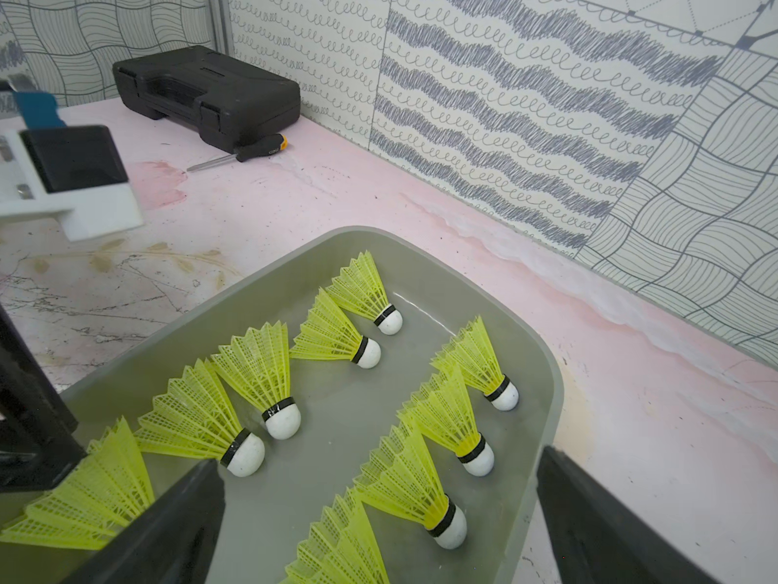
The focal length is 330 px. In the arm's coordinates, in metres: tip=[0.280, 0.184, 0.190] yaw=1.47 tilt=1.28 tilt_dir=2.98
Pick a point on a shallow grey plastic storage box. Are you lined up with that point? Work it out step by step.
Shallow grey plastic storage box: at (348, 399)
Spot straight below the gripper: (337, 553)
Gap right in the picture: about 0.006 m
Gap up in the picture: about 0.112 m
Picture right, in the arm's axes = (cos(yaw), sin(yaw)) = (cos(1.47), sin(1.47)) = (0.101, 0.995)
Picture up, in the arm's axes = (-sin(yaw), cos(yaw)) = (-0.995, 0.101)
Move = gap right * picture right + gap up * picture up = 0.006 * (0.101, 0.995) + 0.112 * (-0.995, 0.101) = (-0.111, 0.017) m
New position = tip + move = (0.280, 0.184) + (-0.111, 0.017) = (0.169, 0.201) m
Distance to move = sqrt((-0.111)^2 + 0.017^2) = 0.112 m
Lined up (within 0.02 m)? 0.112 >= 0.02, so no
